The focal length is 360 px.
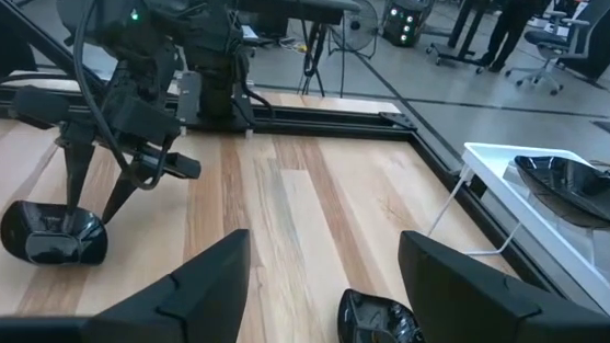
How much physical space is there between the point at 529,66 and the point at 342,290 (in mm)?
5306

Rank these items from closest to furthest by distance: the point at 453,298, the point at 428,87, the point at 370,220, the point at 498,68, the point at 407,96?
the point at 453,298 → the point at 370,220 → the point at 407,96 → the point at 428,87 → the point at 498,68

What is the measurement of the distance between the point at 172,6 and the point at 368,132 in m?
0.409

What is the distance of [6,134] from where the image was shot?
48.6 cm

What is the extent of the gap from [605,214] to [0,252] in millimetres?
540

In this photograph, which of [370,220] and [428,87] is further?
[428,87]

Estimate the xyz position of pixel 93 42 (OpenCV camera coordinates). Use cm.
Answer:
(-19.3, -11.8, 32.1)

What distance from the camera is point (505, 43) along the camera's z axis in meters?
4.293

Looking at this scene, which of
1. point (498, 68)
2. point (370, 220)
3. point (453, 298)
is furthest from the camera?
point (498, 68)

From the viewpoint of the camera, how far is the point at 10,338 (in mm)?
34

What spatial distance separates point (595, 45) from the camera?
13.748ft

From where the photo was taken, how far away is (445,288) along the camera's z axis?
0.081m

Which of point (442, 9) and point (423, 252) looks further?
point (442, 9)

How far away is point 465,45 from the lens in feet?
14.707

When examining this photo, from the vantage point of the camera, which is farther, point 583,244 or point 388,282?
point 388,282

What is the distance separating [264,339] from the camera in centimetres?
31.7

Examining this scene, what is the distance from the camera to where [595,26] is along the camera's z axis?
13.223 ft

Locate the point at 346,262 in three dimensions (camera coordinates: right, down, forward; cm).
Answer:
(4.8, 10.7, 41.7)

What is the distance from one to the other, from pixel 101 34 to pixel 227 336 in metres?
0.329

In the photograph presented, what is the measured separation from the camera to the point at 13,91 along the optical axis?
530mm

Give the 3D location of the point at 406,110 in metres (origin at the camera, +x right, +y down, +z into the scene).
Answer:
(0.880, -0.529, 3.150)

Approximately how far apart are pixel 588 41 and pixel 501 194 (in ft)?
15.918

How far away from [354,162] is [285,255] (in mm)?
252
